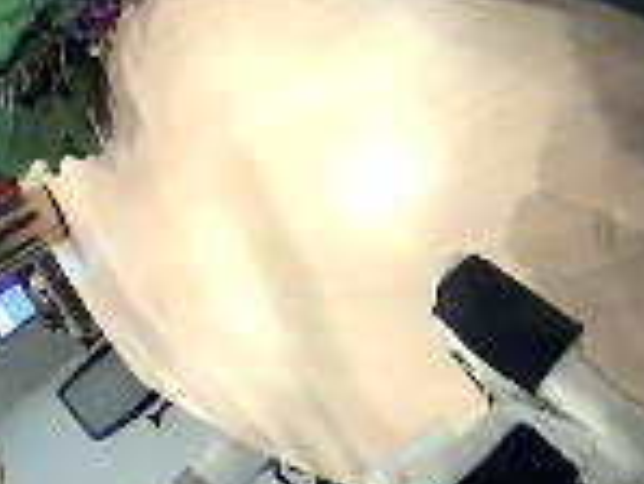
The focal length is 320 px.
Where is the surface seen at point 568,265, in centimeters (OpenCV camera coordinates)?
(8.4, 0.9, 9.8)

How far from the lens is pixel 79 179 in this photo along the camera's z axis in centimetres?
30.7

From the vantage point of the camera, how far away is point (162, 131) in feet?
0.59

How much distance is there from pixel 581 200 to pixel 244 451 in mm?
589

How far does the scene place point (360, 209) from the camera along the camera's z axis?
0.435ft

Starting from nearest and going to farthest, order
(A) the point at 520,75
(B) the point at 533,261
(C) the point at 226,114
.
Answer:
(A) the point at 520,75
(B) the point at 533,261
(C) the point at 226,114

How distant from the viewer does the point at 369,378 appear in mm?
190

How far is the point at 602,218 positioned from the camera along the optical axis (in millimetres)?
84

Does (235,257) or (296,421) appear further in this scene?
(296,421)

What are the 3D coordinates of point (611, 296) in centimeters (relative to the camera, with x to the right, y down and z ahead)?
(10.2, 2.1, 9.3)

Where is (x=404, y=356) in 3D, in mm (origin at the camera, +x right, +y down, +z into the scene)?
(42, 59, 164)

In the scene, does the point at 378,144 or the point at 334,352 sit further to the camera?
the point at 334,352

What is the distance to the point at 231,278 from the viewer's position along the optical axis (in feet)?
0.71

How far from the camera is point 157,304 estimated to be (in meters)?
0.34

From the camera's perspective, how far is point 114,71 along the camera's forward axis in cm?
17.7

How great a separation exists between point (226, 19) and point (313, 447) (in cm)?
35.7

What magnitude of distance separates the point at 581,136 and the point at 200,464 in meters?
0.63

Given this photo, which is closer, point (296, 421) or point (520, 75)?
point (520, 75)

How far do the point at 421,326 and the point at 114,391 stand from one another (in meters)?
2.15

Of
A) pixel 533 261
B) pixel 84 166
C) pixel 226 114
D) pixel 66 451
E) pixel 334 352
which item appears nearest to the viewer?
pixel 533 261

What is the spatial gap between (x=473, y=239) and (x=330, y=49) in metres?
0.08

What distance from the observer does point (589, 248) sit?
90 mm

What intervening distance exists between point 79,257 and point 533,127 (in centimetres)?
62.7
